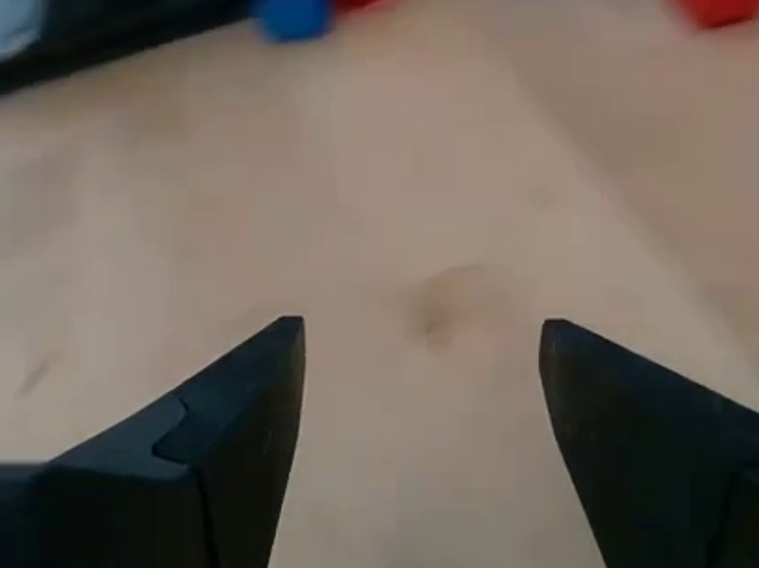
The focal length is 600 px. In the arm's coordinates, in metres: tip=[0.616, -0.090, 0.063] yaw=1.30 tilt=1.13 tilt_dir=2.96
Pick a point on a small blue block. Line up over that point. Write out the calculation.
Small blue block: pixel (289, 8)
Going straight down, the gripper lands at: (455, 479)
Error right in the image ≈ -0.056 m
Error up in the image ≈ 0.215 m
Image right, in the arm's axes = (cos(yaw), sin(yaw)) = (cos(1.30), sin(1.30)) = (0.267, 0.964)
Image up, in the arm's axes = (-sin(yaw), cos(yaw)) = (-0.964, 0.267)
Move = error right × image right + error up × image up = -0.056 × (0.267, 0.964) + 0.215 × (-0.964, 0.267) = (-0.222, 0.003) m
Target = tip + move = (0.616, -0.090) + (-0.222, 0.003) = (0.394, -0.087) m
Distance to move = √((-0.222)² + 0.003²) = 0.222 m
Lined up already (within 0.02 m)? 0.222 ≥ 0.02, so no
